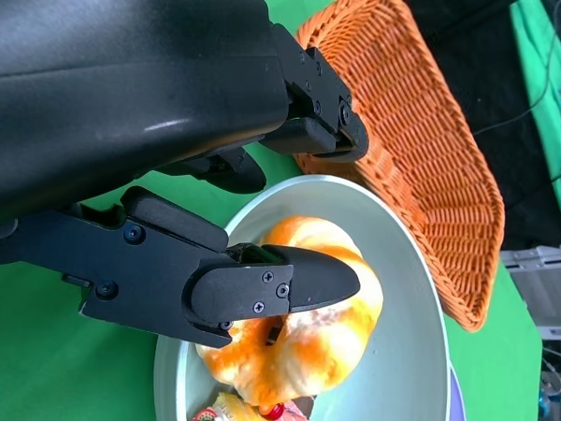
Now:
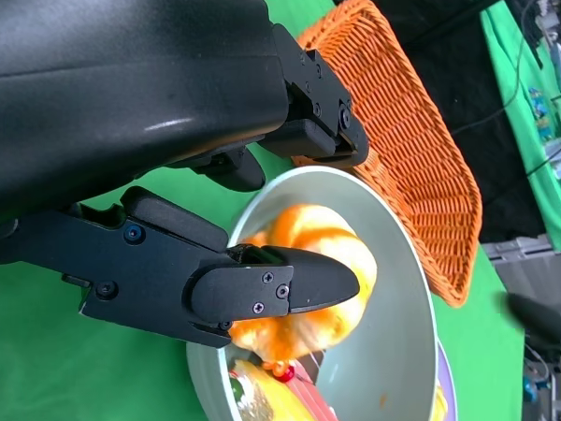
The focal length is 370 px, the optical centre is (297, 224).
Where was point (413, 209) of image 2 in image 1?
[428, 217]
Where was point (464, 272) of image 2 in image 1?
[482, 292]
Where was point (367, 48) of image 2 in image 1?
[385, 39]
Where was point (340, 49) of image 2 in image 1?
[355, 39]
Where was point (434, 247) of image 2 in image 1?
[450, 261]
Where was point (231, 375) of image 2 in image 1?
[207, 413]
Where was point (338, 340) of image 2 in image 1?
[333, 386]
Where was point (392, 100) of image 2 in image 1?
[410, 98]
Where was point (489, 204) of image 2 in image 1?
[509, 209]
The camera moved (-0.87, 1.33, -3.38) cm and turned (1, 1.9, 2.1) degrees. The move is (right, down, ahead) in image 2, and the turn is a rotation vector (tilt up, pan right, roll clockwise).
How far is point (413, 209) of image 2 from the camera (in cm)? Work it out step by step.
Match in image 1: (428, 217)
Lens distortion: small
Corrected for the turn = (428, 217) rotated by (-1, -1.9, -2.1) degrees = (414, 219)
Parallax in y = 219 − 209 = 10 px
Pixels from centre = 219 − 224 = -5 px
Depth = (focal length × move down − pixels from centre × move ahead) / parallax = (370 × 1.33 − (-5) × (-3.38)) / 10 = (492.1 − 16.9) / 10 = 475.2 / 10 = 47.5 cm
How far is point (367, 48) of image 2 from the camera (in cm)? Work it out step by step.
Match in image 1: (385, 39)
Lens distortion: small
Corrected for the turn = (385, 39) rotated by (-1, -1.9, -2.1) degrees = (365, 45)
Parallax in y = 45 − 48 = -3 px, too small to triangulate
Estimated depth ≈ 40.0 cm
